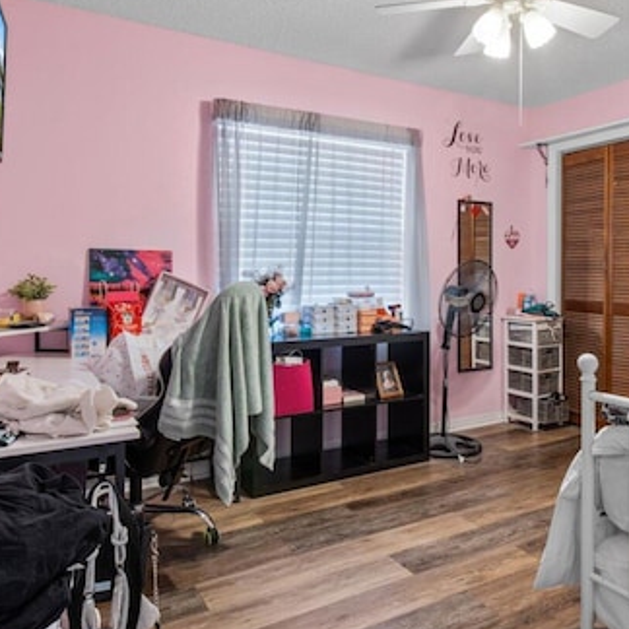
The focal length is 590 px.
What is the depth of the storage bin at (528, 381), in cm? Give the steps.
Opposite edges: (506, 382), (559, 384)
Actual size ~ 39.5 cm
Size in pixels = sqrt((559 - 506)**2 + (384 - 382)**2) = 53 px
Distance = focal length * actual size / size in pixels = 590 * 39.5 / 53 = 439.7 cm
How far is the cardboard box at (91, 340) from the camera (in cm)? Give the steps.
Opposite edges: (86, 307), (86, 366)
Actual size ~ 29.2 cm
Size in pixels = 366 - 307 = 59 px
Distance = focal length * actual size / size in pixels = 590 * 29.2 / 59 = 292.0 cm
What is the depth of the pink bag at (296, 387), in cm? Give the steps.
Opposite edges: (292, 357), (292, 416)
Actual size ~ 32.9 cm
Size in pixels = 416 - 357 = 59 px
Distance = focal length * actual size / size in pixels = 590 * 32.9 / 59 = 329.0 cm
